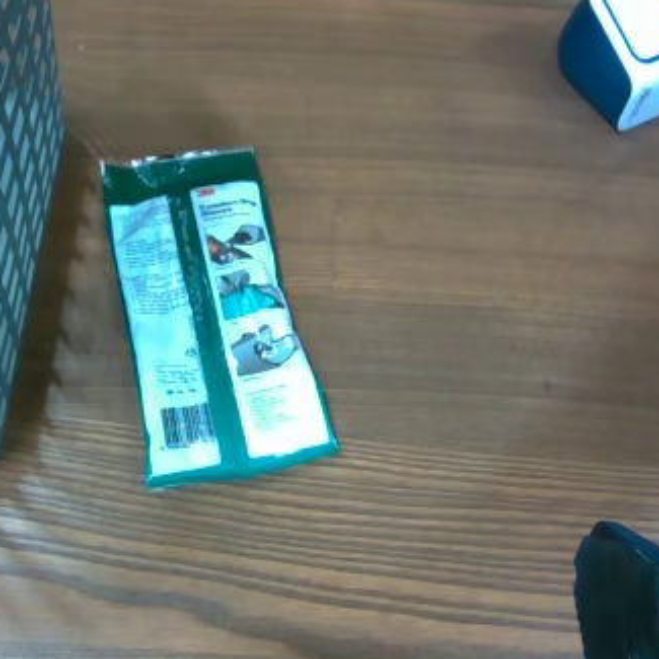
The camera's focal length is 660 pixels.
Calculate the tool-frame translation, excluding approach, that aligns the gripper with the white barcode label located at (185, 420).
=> 3.5 cm left, 19.3 cm down.
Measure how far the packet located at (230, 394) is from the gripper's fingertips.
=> 38.8 cm.
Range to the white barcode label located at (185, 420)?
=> 47.2 cm.
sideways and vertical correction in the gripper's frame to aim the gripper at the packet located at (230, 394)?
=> 0.4 cm left, 18.1 cm down.
